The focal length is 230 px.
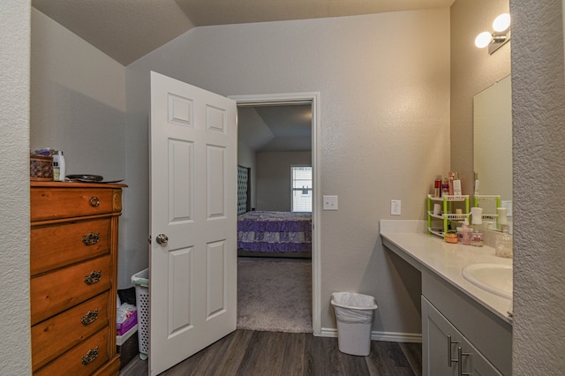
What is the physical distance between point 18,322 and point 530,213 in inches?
47.1

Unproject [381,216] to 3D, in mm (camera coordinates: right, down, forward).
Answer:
(826, 239, 1954)

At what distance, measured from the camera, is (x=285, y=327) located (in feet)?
6.83

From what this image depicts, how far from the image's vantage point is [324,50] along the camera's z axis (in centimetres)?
198

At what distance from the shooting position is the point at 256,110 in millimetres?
4449

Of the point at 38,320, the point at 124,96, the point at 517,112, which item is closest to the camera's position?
the point at 517,112

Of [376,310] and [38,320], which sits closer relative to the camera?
[38,320]

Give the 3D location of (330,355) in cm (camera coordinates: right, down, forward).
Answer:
(36, 124, 174)

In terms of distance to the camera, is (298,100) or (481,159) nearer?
(481,159)

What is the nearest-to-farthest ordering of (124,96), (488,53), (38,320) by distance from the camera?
(38,320), (488,53), (124,96)

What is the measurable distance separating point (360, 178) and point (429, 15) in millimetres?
1419

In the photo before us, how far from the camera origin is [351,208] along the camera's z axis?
77.6 inches

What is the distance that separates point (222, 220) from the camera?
6.30 feet

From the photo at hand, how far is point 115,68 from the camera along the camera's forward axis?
6.89ft

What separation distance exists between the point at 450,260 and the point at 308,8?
2.03 meters

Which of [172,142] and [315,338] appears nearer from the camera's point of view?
[172,142]

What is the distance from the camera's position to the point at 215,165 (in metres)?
1.88

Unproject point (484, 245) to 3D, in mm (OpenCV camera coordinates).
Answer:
(1302, 373, 1516)

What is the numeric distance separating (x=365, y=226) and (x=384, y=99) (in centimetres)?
106

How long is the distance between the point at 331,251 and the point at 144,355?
5.26 ft

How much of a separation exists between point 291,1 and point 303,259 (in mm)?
3578

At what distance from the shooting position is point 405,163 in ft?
6.33

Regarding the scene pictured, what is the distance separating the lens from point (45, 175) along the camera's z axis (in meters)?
1.21
